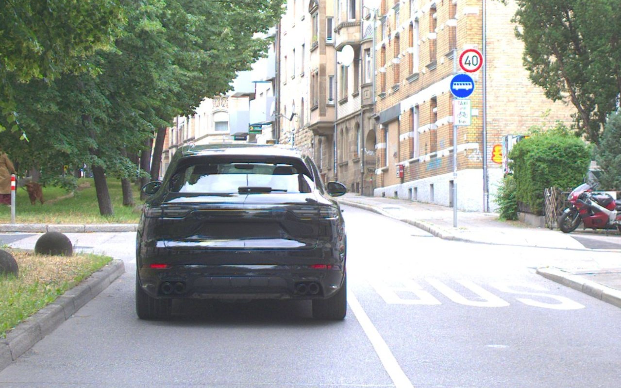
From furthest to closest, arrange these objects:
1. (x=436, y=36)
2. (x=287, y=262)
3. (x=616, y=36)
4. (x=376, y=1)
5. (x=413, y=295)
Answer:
(x=376, y=1)
(x=436, y=36)
(x=616, y=36)
(x=413, y=295)
(x=287, y=262)

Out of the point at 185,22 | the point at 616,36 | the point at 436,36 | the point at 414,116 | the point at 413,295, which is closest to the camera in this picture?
the point at 413,295

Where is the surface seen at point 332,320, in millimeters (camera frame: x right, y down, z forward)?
(201, 1126, 14891)

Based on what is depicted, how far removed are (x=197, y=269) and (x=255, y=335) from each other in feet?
2.71

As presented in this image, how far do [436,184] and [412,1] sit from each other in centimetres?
997

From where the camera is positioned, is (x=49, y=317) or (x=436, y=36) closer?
(x=49, y=317)

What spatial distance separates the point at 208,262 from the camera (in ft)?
47.2

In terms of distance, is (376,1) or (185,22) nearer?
(185,22)

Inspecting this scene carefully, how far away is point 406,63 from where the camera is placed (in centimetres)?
6892

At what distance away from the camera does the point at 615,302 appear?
19.4 m

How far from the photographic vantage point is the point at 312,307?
15.0m

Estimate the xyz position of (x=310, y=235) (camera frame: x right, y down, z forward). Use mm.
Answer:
(6, 360, 14554)

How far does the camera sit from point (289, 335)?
14.7 m

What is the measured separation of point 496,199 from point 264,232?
39121 millimetres

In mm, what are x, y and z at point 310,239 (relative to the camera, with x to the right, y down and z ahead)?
(0, 394, 14511)

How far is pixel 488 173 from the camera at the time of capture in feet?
174

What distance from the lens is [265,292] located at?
47.3 feet

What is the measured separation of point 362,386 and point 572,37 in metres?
31.7

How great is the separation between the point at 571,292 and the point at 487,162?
32.3 meters

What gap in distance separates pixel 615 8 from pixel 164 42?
11.0m

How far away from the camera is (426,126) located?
64.4m

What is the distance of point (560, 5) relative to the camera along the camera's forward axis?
138ft

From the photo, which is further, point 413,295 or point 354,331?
point 413,295
